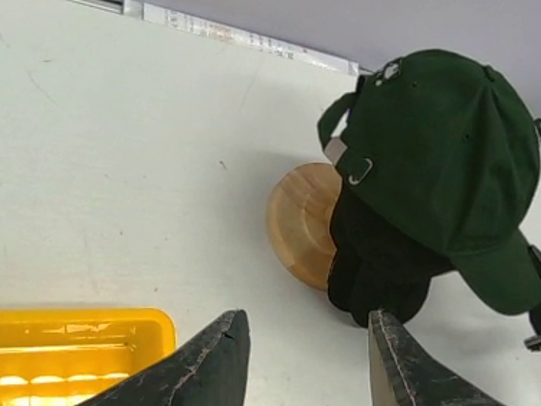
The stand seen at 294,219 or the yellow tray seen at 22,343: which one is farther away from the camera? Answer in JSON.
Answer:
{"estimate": "stand"}
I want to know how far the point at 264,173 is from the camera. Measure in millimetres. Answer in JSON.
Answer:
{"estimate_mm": 656}
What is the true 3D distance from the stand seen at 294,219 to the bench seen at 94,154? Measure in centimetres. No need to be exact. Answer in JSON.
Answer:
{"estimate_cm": 21}
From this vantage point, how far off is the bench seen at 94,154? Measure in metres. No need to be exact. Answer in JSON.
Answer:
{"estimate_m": 0.58}
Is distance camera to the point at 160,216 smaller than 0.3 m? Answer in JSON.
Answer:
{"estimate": false}
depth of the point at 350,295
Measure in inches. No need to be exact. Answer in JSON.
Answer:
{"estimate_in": 22}
